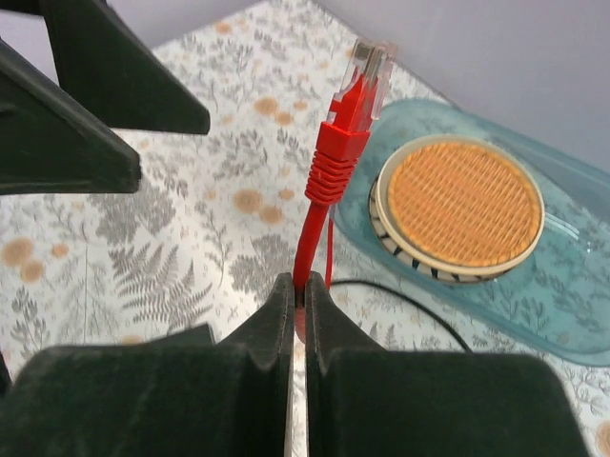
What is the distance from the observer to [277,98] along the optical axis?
0.612 m

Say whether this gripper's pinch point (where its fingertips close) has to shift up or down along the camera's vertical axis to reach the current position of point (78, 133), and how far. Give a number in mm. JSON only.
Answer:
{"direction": "up", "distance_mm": 47}

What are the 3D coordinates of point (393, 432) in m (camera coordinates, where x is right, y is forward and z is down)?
(0.007, 0.030, 0.016)

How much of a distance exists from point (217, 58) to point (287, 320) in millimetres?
671

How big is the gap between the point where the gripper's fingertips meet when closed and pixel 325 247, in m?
0.336

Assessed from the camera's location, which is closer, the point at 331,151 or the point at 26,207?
the point at 331,151

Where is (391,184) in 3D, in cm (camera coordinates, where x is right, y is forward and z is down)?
(10.6, 46.4, -6.0)

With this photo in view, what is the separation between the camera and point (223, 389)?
3.3 cm

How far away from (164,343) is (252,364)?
1.329 ft

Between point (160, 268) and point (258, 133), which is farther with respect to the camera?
point (258, 133)

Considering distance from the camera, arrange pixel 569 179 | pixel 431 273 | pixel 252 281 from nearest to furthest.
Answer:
1. pixel 431 273
2. pixel 252 281
3. pixel 569 179

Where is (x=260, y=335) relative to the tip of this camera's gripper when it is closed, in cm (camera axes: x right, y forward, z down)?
(-0.9, -6.5, 0.4)

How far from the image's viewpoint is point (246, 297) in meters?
0.452

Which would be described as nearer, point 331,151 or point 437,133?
point 331,151

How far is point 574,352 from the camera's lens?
1.145ft

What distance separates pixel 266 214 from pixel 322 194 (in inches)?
15.99

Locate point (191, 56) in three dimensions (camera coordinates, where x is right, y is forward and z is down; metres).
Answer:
(-0.203, 0.662, -0.314)

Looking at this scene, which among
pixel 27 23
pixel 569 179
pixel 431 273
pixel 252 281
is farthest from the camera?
pixel 27 23

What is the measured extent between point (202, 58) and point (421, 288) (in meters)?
0.537

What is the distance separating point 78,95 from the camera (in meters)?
0.188

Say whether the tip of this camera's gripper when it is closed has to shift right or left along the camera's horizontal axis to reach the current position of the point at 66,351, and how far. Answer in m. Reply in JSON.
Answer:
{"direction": "left", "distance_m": 0.021}

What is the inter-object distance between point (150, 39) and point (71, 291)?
1.635 ft

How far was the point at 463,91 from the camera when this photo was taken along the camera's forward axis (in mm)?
592

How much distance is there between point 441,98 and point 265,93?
0.293 m

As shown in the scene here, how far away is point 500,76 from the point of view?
0.526m

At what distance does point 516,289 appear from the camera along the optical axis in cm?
45.6

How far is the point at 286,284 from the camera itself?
0.415 feet
